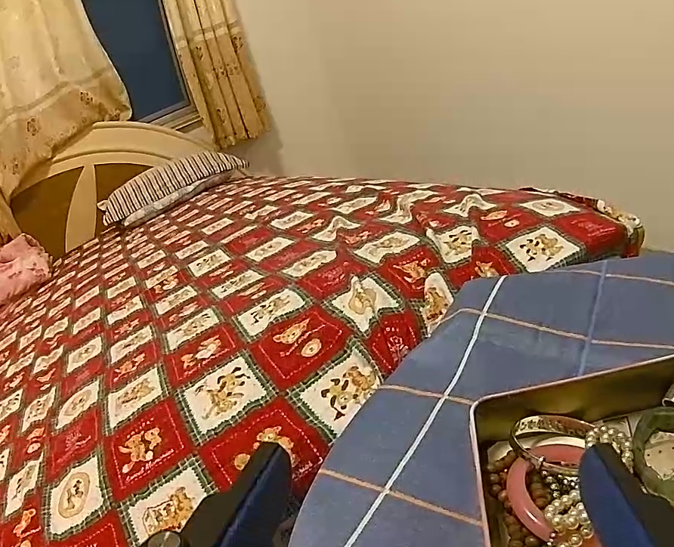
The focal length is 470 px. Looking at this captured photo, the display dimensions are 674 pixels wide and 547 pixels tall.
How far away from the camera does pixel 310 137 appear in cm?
252.3

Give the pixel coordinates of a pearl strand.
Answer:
(563, 519)

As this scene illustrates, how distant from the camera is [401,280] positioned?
0.503 m

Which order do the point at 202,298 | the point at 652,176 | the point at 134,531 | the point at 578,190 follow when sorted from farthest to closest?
1. the point at 578,190
2. the point at 652,176
3. the point at 202,298
4. the point at 134,531

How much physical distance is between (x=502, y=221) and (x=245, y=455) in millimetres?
437

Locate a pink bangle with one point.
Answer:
(522, 496)

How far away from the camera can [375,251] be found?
600 millimetres

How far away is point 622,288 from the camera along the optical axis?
1.195ft

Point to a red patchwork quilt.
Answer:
[164, 349]

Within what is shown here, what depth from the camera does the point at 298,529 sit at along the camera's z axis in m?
0.261

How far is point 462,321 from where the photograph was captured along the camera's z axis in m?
0.380

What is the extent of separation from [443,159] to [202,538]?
2084mm

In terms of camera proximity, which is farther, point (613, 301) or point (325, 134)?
point (325, 134)

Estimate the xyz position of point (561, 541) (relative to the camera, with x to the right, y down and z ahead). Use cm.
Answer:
(10.0, 12.5, 17.2)

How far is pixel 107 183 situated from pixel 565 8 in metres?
1.963

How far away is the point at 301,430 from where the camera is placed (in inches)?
14.47

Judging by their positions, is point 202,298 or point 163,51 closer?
point 202,298

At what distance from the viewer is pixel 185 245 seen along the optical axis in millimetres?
1125

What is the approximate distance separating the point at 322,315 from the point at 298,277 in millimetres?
140

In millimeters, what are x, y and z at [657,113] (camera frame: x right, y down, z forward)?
(933, -524, 1105)
